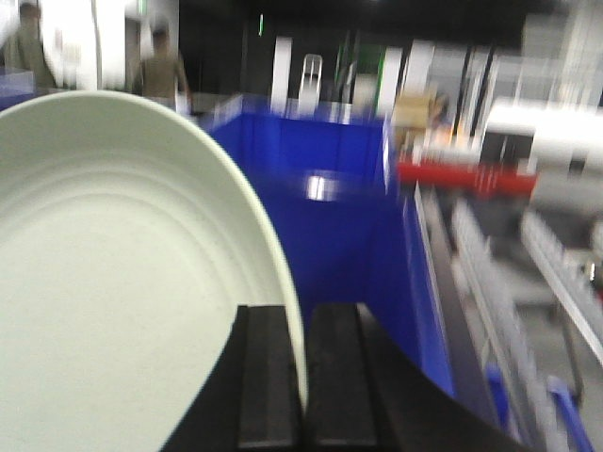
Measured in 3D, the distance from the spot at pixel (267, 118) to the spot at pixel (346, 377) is 0.939 m.
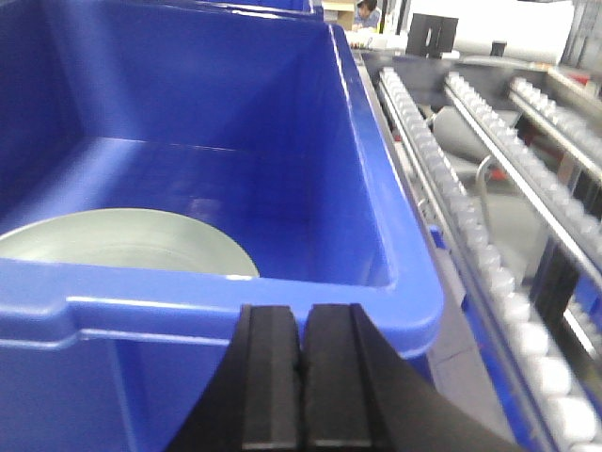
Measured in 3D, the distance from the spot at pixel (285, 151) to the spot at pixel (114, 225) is 0.260 m.
